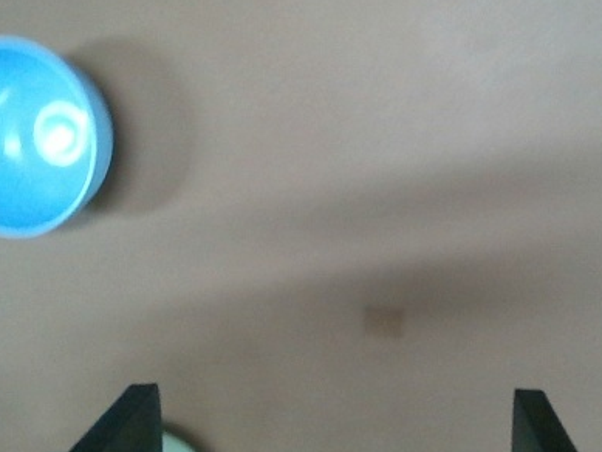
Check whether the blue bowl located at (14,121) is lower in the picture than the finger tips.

No.

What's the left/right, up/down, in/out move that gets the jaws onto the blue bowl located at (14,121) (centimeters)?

25.7 centimeters to the left, 7.2 centimeters up and 28.7 centimeters forward to get there.

